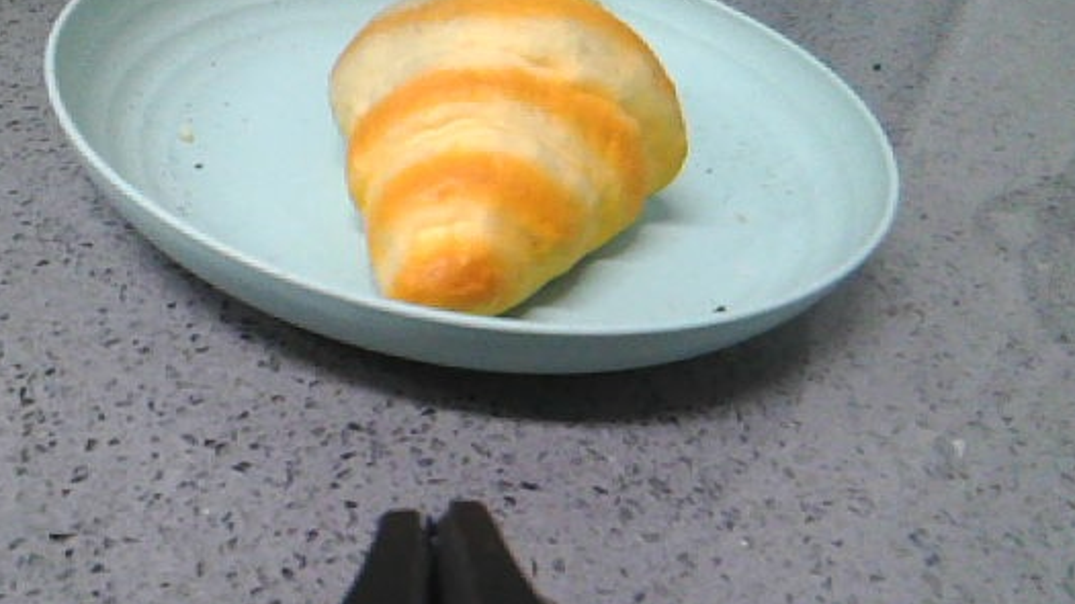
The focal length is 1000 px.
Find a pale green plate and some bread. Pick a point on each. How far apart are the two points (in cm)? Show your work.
Pale green plate: at (191, 87), depth ~ 26.6 cm
Bread: at (498, 127), depth ~ 20.8 cm
Difference in the image plane ~ 8.1 cm
Depth difference = 26.6 - 20.8 = 5.8 cm
Straight-line distance = sqrt(difference in the image plane**2 + depth difference**2) = sqrt(8.1**2 + 5.8**2) = 10.0 cm
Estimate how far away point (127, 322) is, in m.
0.200
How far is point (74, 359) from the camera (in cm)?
19.0
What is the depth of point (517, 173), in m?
0.205
